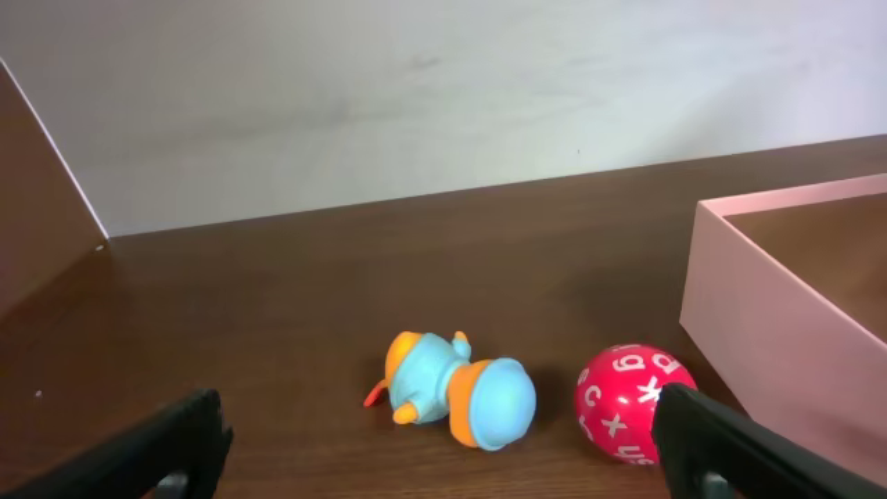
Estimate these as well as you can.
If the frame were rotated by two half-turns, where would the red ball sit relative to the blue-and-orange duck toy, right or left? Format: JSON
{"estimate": "right"}
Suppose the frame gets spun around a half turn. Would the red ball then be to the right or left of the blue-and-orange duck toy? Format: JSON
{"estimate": "left"}
